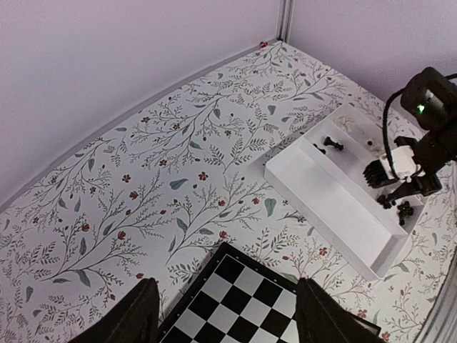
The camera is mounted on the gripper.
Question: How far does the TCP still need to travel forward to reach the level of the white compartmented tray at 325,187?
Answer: About 28.8cm.

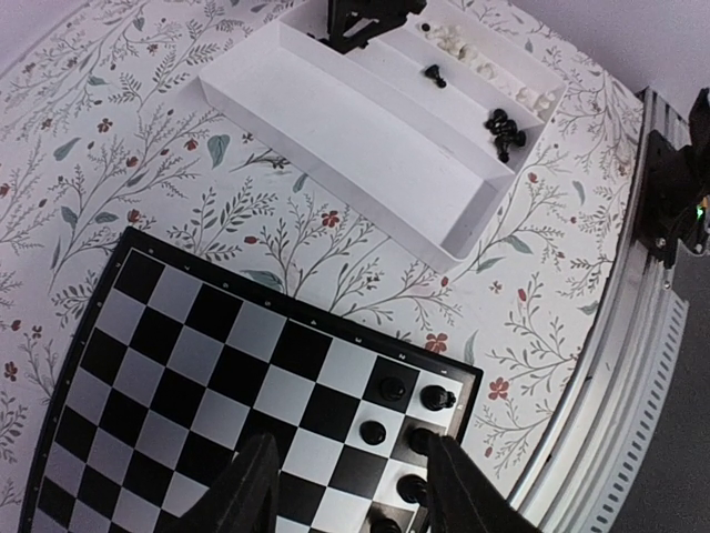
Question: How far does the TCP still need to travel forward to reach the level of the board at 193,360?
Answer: About 11.5cm.

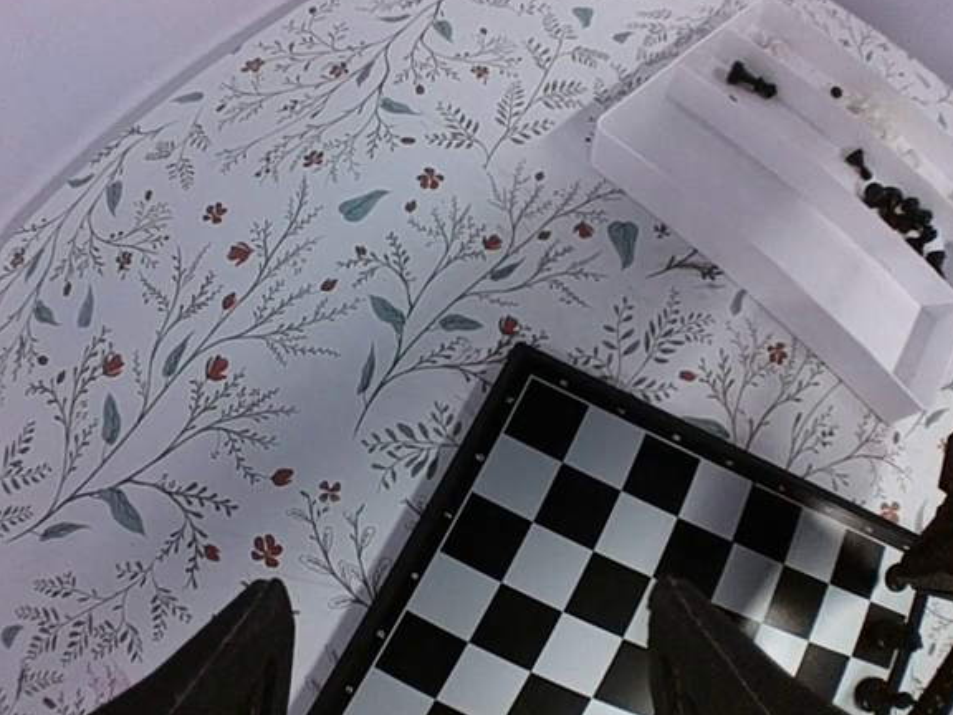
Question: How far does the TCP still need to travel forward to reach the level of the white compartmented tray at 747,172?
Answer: About 29.6cm.

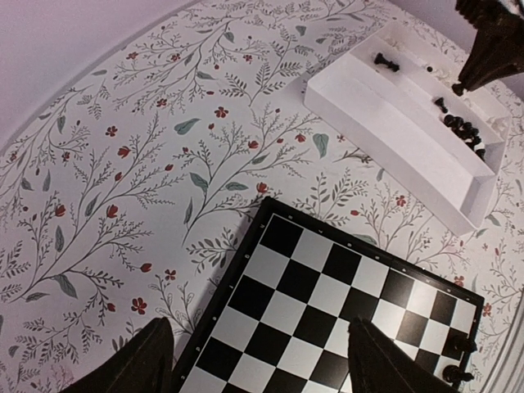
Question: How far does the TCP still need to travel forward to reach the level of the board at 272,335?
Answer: About 8.4cm.

